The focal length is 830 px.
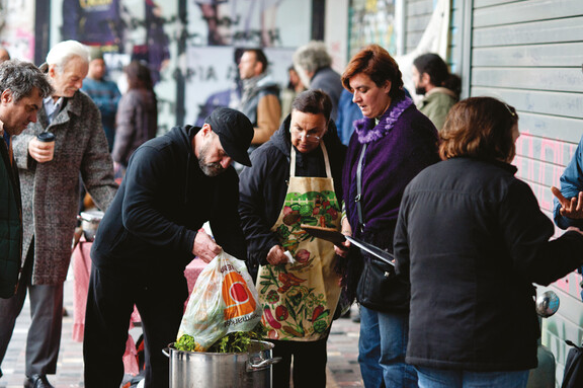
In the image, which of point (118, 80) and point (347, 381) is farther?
point (118, 80)

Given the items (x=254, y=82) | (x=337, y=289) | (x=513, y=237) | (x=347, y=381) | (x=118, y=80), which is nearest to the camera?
(x=513, y=237)

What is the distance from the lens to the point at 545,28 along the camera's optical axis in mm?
5202

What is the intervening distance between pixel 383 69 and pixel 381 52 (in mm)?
99

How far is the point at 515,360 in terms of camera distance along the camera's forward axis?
296 centimetres

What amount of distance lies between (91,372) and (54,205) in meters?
1.23

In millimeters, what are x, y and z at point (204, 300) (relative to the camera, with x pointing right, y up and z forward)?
(-401, -493, 3846)

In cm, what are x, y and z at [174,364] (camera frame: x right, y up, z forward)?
(-53, -78, 379)

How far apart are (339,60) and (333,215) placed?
9.12 m

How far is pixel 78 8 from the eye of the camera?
1289cm

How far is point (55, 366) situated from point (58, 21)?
8.74 metres

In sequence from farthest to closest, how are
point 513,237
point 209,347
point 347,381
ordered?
point 347,381 > point 209,347 > point 513,237

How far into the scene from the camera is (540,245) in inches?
113

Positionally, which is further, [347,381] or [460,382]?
[347,381]

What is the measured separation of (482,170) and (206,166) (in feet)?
4.62

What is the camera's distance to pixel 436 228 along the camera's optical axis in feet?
9.97

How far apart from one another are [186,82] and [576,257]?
425 inches

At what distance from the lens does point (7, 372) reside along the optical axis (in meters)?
5.71

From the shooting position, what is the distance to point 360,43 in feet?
40.7

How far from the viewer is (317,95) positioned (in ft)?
14.5

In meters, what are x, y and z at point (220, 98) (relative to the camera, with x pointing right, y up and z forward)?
(-1.14, 1.53, 13.31)

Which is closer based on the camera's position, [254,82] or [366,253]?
[366,253]

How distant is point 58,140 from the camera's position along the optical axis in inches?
199
